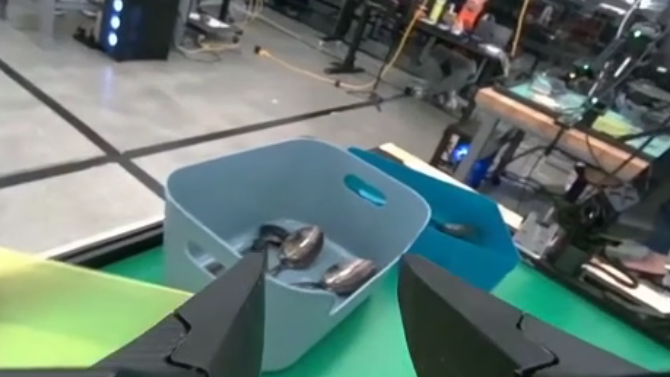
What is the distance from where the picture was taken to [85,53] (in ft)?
9.652

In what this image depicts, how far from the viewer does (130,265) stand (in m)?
0.455

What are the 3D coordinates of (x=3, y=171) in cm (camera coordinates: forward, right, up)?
(170.9, -128.6, 6.6)

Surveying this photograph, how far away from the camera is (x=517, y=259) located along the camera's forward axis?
62.0cm

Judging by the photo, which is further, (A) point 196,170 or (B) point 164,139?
(B) point 164,139

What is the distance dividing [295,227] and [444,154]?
2.297 m

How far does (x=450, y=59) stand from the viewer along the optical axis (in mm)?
4270

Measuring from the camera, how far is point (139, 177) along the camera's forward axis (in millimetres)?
1999

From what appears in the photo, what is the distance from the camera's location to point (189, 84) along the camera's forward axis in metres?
3.092

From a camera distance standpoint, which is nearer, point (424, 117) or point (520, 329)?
point (520, 329)

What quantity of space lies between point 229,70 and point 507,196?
215.2 centimetres

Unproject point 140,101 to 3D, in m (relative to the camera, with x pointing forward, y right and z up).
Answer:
(2.619, -1.115, 0.499)

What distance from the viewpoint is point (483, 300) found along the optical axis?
3.25 inches

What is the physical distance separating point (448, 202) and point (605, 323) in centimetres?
27.1

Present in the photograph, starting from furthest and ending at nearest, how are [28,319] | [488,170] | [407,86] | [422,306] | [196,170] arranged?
[407,86] → [488,170] → [196,170] → [28,319] → [422,306]

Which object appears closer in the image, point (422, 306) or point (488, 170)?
point (422, 306)

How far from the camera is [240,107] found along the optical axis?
9.965ft

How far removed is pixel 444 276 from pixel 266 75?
12.609 ft

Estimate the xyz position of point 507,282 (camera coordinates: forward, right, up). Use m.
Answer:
(0.700, 0.244, -0.135)

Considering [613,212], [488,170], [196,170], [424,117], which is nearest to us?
[196,170]

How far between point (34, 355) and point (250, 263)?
0.338 metres

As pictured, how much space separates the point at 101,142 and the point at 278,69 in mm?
2126

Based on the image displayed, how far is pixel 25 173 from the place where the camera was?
174.6cm
